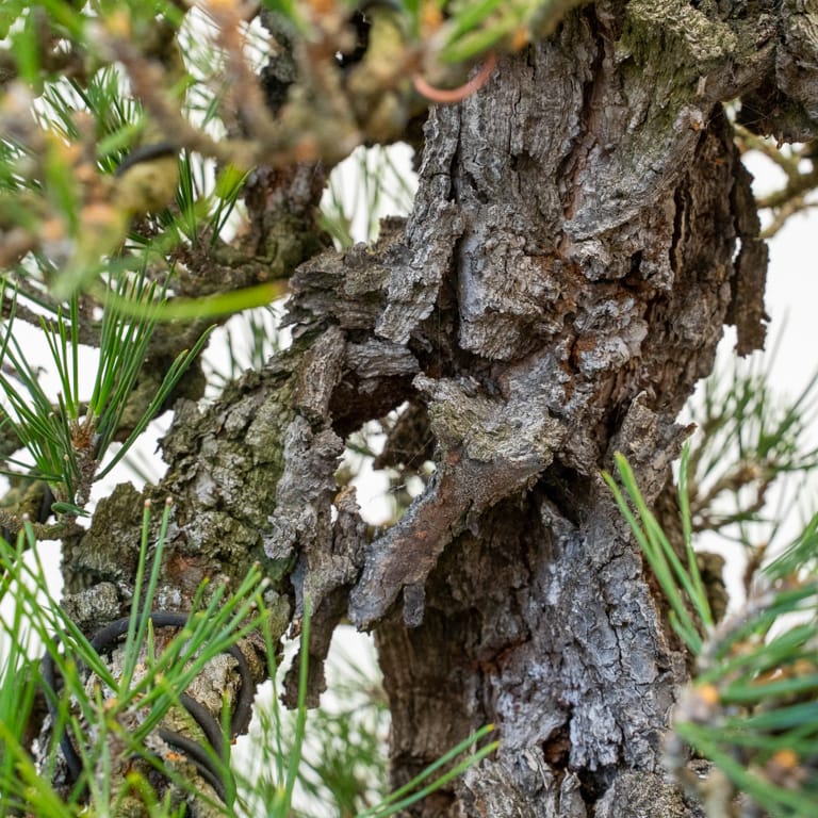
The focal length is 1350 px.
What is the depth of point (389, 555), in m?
0.35
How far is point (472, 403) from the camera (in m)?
0.35
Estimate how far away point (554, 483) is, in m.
0.37
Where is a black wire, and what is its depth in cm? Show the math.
Pixel: (184, 700)
Endpoints: (42, 664), (246, 727)
Apparent span = √((246 − 42)² + (727 − 664)²) = 214 px
True span ≈ 5.0 cm
Depth = focal length × true span ÷ apparent span = 1350 × 5.0 ÷ 214 = 31.5 cm
